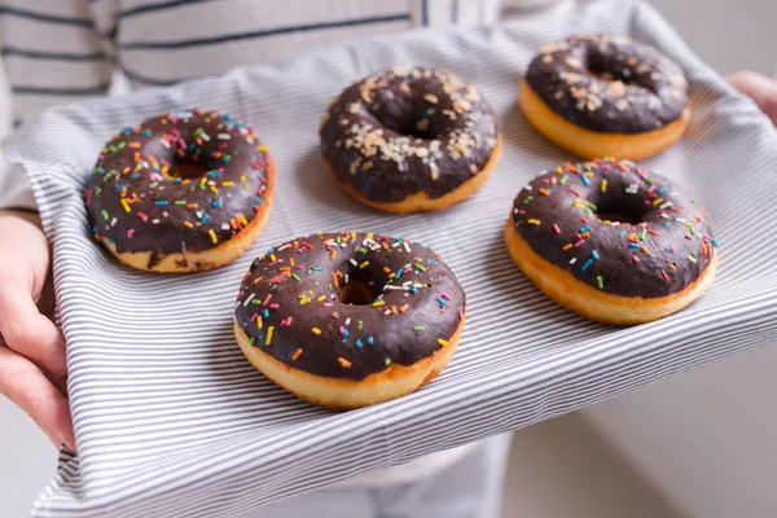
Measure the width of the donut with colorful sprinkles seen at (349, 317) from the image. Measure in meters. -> approx. 0.089 meters
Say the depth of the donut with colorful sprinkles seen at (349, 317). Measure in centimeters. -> approx. 44.4 centimeters
